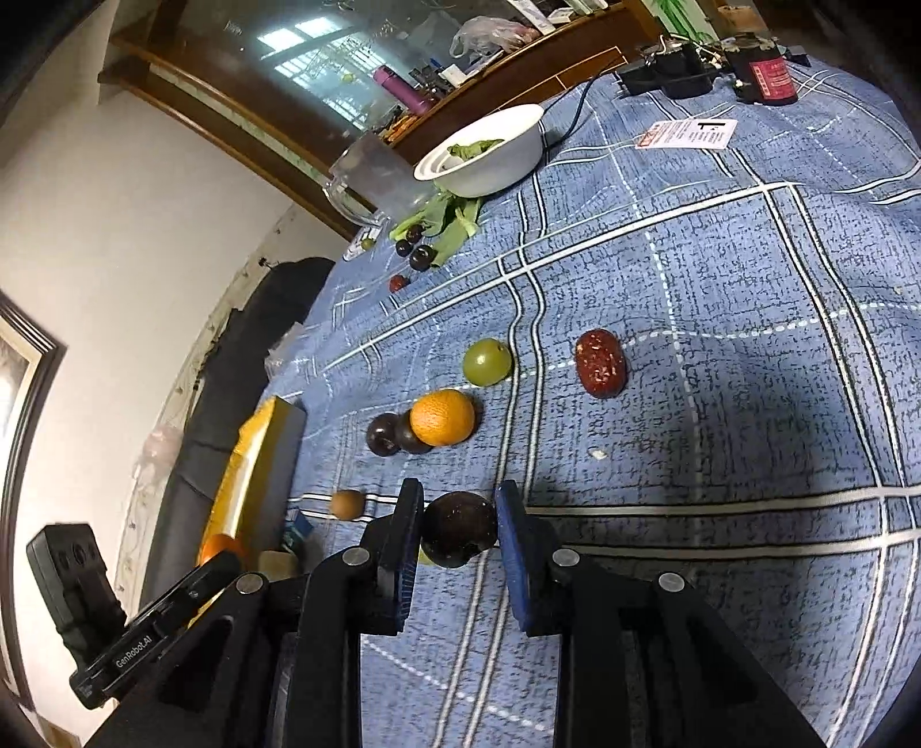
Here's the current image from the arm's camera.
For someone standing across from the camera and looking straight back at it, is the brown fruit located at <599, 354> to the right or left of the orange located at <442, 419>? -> left
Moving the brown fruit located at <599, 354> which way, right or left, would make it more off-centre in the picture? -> right
